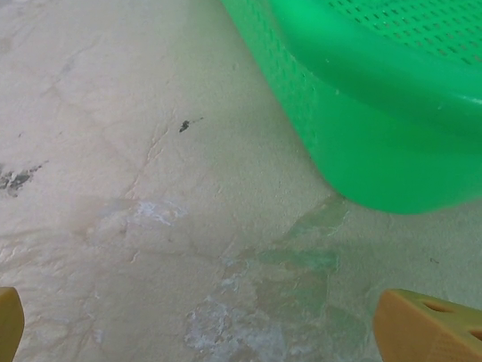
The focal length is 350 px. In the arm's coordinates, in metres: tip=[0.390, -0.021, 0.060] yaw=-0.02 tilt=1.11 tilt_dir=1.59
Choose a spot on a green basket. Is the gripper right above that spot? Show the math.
Green basket: pixel (368, 52)
Going straight down, the gripper lands at: (206, 344)
Error right in the picture ≈ 0.037 m
Error up in the picture ≈ 0.034 m
Picture right, in the arm's axes = (cos(yaw), sin(yaw)) = (cos(-0.02), sin(-0.02)) = (1.000, -0.020)
Picture up, in the arm's axes = (-sin(yaw), cos(yaw)) = (0.020, 1.000)
Move = error right × picture right + error up × picture up = 0.037 × (1.000, -0.020) + 0.034 × (0.020, 1.000) = (0.038, 0.033) m
New position = tip + move = (0.390, -0.021) + (0.038, 0.033) = (0.428, 0.012) m
Distance to move = √(0.038² + 0.033²) = 0.050 m
Lined up (within 0.02 m)? 0.050 ≥ 0.02, so no
